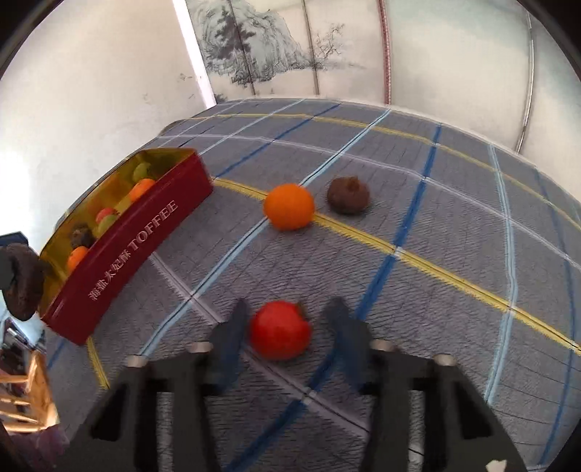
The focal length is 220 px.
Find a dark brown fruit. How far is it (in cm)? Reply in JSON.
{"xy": [348, 194], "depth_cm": 16.5}
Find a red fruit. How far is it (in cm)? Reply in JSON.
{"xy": [279, 326], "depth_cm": 9.6}
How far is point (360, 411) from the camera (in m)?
0.087
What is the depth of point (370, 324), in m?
0.117
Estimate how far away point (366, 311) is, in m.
0.123
